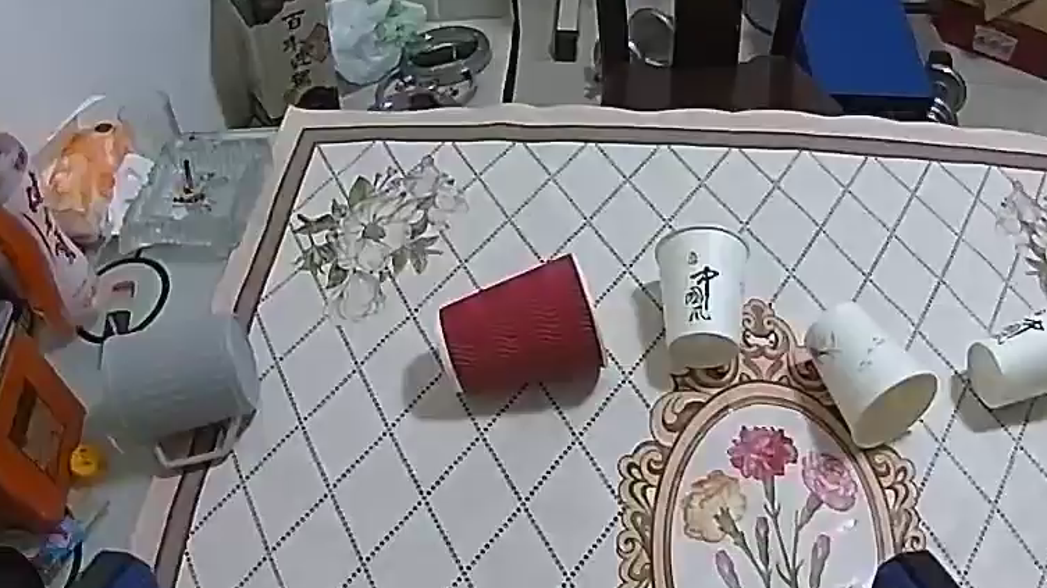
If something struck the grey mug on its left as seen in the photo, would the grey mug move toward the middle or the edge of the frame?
the middle

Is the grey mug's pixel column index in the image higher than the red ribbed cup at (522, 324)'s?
no

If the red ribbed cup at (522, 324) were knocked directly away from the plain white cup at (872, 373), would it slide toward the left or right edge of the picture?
left

